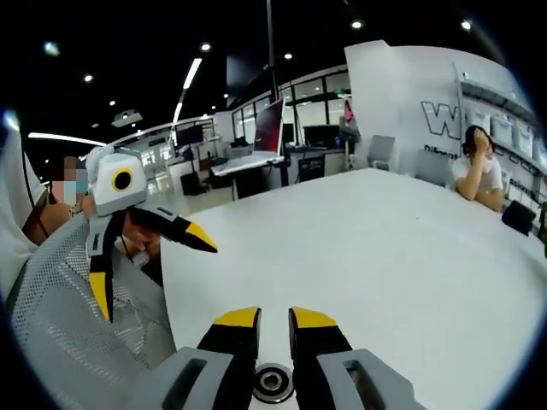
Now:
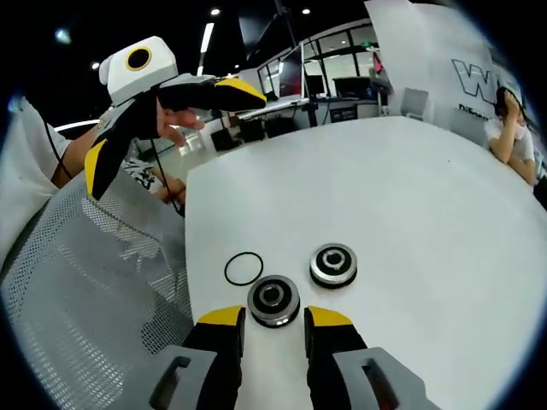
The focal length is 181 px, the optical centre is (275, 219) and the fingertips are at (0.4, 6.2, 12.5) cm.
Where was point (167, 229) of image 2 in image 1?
[143, 298]
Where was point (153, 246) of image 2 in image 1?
[132, 316]
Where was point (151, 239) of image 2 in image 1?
[131, 310]
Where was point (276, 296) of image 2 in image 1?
[275, 383]
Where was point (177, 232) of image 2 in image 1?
[156, 302]
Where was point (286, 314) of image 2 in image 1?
[285, 395]
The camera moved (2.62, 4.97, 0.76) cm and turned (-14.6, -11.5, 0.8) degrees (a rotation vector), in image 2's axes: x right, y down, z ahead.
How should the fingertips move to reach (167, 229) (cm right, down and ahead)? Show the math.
In image 1: (143, 298)
Lens distortion: too large to triangulate
Depth ≈ 25.2 cm
Right of the camera ≈ -17.2 cm
Down from the camera ≈ 1.6 cm
Offset = (right, down, depth) − fingertips = (-17.2, 1.6, 25.2) − (0.4, 6.2, 12.5) = (-17.6, -4.6, 12.7) cm
Would the fingertips close on that exact spot? no
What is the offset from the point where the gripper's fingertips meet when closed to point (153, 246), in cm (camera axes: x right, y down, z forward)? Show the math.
In image 1: (132, 316)
Lens distortion: too large to triangulate
Depth ≈ 20.7 cm
Right of the camera ≈ -16.8 cm
Down from the camera ≈ 3.7 cm
Offset = (right, down, depth) − fingertips = (-16.8, 3.7, 20.7) − (0.4, 6.2, 12.5) = (-17.2, -2.5, 8.2) cm
Would the fingertips close on that exact spot? no
